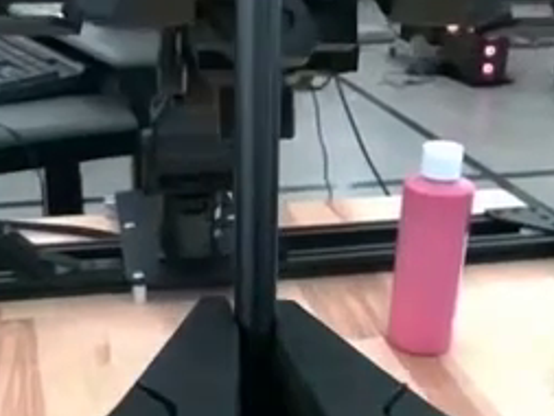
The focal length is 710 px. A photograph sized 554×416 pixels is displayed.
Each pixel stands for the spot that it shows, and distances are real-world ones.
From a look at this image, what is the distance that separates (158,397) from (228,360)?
13 millimetres

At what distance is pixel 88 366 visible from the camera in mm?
531

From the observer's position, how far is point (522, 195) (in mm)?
3230

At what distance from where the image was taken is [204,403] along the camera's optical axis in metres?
0.071

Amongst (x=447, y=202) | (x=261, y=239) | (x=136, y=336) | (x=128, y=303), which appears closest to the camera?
(x=261, y=239)

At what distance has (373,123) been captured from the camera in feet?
13.884

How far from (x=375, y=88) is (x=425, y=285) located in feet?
14.946

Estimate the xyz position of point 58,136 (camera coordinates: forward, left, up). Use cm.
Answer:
(87.8, 28.0, 9.1)

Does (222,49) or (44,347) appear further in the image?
(44,347)

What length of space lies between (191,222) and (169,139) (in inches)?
3.65

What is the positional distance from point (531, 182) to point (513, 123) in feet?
3.256

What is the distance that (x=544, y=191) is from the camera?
3.381 meters

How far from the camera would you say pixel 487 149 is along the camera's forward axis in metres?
3.886

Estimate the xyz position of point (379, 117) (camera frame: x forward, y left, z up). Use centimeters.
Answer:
(432.8, -59.0, 53.8)

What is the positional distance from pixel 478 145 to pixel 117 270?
11.663 feet

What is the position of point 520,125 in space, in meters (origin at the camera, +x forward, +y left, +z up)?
(4.313, -1.379, 0.474)

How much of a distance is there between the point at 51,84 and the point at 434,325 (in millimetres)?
670

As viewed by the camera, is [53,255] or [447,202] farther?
[53,255]

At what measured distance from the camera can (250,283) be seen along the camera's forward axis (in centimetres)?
9.8

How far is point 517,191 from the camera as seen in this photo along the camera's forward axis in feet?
11.067

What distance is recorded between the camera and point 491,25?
0.202m

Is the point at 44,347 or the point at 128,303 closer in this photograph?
the point at 44,347

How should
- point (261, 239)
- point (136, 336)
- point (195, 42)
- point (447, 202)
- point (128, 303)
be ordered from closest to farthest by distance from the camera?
point (261, 239) → point (195, 42) → point (447, 202) → point (136, 336) → point (128, 303)
